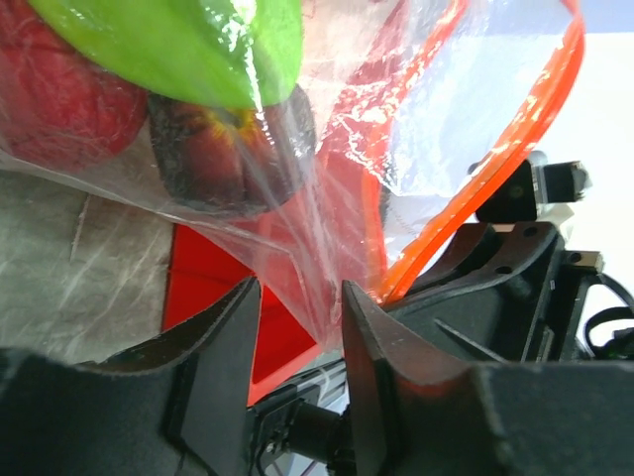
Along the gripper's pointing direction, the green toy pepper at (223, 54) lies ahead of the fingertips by 17 mm.
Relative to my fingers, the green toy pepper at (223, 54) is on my left.
